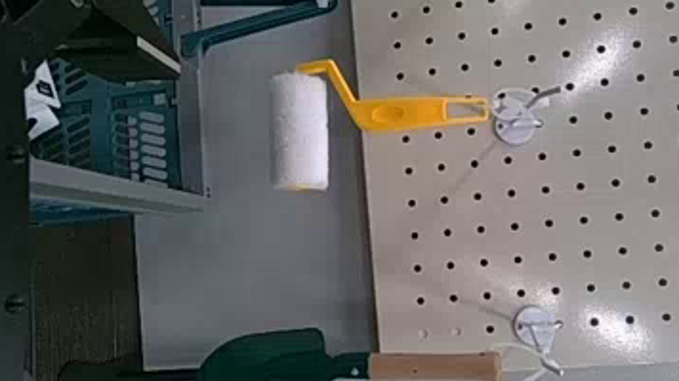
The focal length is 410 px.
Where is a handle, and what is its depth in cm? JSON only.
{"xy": [462, 366], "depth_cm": 27.1}
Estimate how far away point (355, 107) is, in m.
0.29
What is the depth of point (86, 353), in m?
0.39
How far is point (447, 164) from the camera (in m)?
0.36
